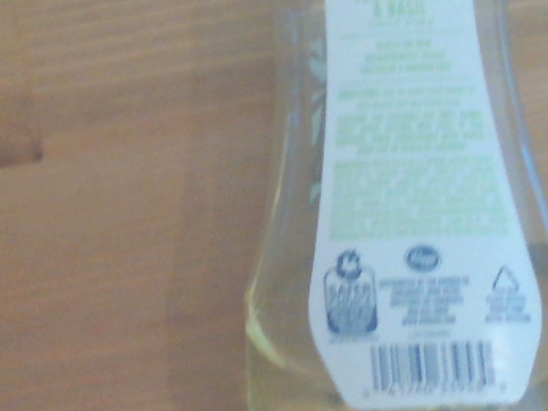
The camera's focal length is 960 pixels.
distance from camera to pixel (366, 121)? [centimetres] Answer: About 21.8 cm from the camera.
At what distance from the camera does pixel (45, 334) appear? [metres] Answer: About 0.235 m from the camera.
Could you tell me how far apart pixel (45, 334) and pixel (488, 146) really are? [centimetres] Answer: Somewhere around 11.5 cm.
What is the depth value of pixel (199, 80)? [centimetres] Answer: Pixel (199, 80) sits about 25.2 cm away.
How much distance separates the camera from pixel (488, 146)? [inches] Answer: 8.5 in or so.
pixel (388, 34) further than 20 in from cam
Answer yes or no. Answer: no
